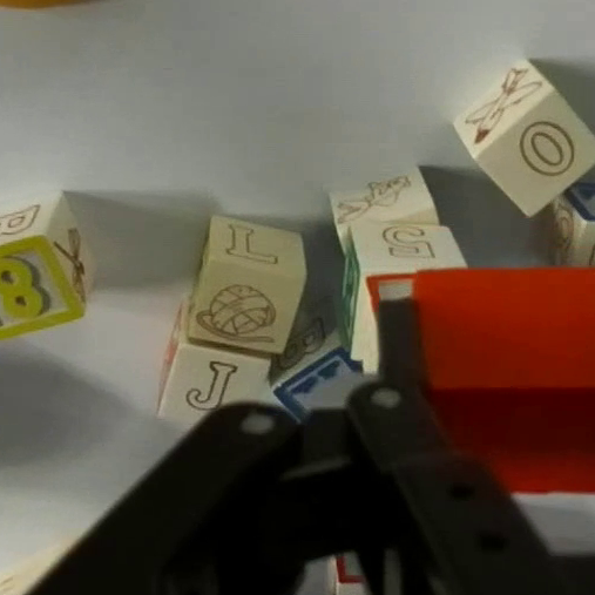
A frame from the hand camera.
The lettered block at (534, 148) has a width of 4 cm.
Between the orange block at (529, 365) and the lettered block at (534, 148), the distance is 12 cm.
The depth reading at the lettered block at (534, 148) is 26 cm.
